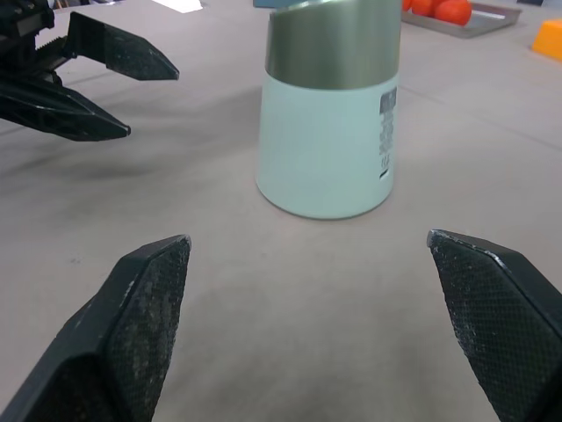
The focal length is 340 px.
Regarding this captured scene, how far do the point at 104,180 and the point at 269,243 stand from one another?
111 millimetres

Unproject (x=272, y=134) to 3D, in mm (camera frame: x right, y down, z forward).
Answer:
(-4, -40, 171)

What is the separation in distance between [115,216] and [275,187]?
85 millimetres

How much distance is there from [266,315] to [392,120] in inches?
4.29

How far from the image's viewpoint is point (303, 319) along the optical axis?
0.438 ft

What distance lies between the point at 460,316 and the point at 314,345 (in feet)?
0.185

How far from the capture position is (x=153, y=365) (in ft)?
0.233

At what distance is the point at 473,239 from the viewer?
3.37 inches

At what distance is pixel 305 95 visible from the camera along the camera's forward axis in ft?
0.502

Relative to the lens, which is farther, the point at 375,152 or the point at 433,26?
the point at 433,26

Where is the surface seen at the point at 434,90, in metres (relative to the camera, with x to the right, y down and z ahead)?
(0.129, -0.105, 0.289)

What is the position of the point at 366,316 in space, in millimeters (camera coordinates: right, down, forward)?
(33, 39, 132)

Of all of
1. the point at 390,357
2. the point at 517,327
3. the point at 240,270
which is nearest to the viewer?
the point at 517,327

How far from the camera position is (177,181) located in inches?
7.96

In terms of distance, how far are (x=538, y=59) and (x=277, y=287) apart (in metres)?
0.382

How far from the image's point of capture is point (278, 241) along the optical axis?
0.165 metres

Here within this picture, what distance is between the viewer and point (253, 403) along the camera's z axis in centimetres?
11.2

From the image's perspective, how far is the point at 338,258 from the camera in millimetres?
156

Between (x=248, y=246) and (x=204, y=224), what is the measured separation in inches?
1.13

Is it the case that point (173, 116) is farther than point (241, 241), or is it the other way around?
point (173, 116)

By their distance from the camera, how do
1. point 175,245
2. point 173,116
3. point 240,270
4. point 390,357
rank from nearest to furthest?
1. point 175,245
2. point 390,357
3. point 240,270
4. point 173,116

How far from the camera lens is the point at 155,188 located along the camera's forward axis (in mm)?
197

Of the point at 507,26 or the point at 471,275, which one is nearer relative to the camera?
the point at 471,275
